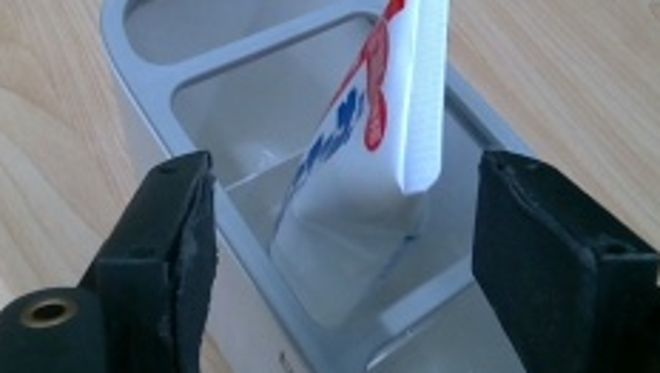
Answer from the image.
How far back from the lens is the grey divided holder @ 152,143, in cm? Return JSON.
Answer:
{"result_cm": 14.8}
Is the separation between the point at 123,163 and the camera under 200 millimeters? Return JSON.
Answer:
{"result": false}
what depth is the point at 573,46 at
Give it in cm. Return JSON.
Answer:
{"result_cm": 34.6}
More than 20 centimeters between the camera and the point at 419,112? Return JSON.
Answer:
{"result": false}
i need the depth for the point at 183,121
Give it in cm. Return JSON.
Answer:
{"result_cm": 16.4}
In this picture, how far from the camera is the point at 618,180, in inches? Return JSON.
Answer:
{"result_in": 12.0}
